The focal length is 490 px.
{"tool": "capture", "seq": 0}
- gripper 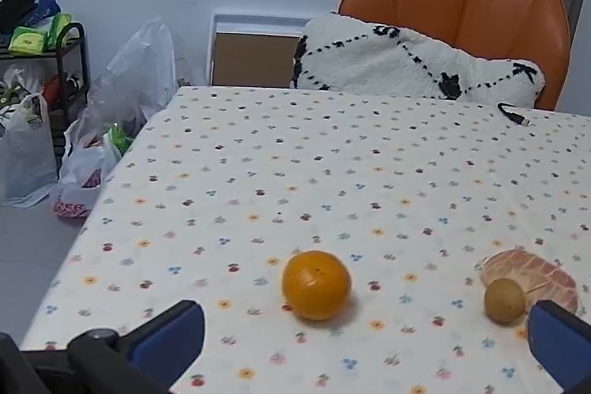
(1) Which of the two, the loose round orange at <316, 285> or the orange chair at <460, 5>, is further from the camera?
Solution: the orange chair
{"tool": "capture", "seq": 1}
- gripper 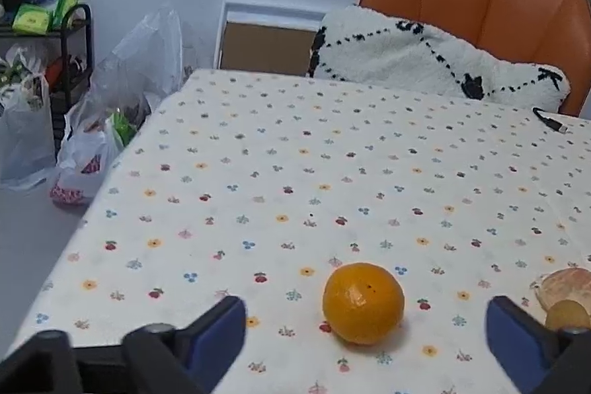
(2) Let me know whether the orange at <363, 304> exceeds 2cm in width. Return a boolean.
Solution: true
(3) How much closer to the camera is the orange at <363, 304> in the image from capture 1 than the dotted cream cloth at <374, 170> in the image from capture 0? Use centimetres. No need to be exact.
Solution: 20cm
